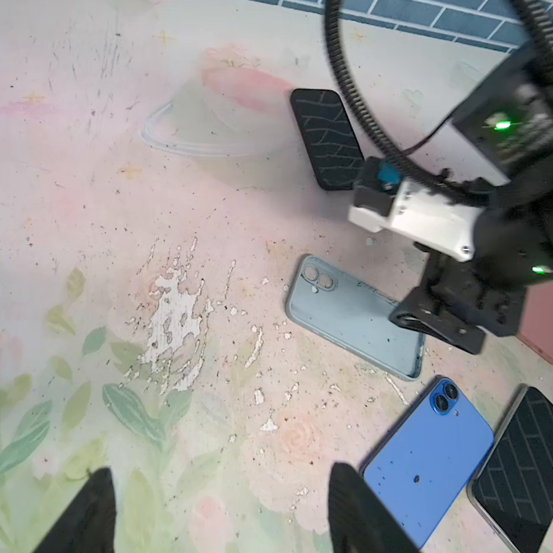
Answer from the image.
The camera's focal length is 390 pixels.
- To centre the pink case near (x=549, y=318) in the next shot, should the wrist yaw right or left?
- right
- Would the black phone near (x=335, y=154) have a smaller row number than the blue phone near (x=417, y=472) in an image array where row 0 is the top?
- yes
